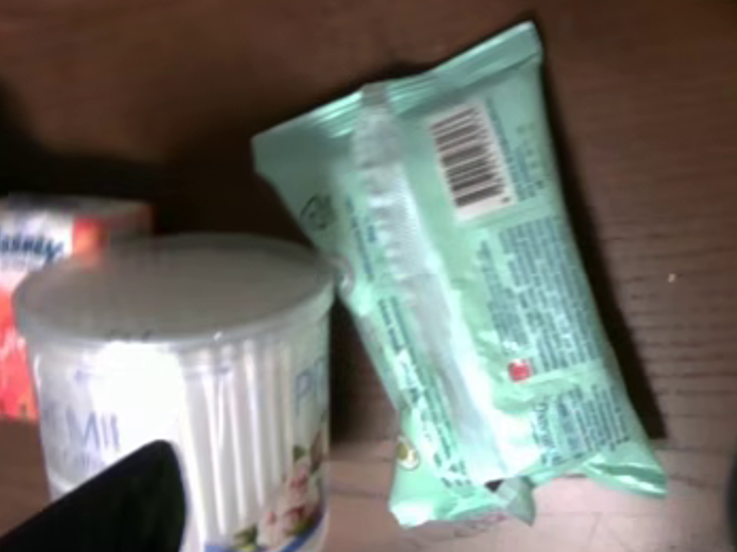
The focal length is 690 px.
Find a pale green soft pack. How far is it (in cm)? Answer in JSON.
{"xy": [410, 173], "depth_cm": 18.1}
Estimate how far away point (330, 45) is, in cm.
20.0
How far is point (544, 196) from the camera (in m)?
0.177
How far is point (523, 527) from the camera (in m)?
0.225
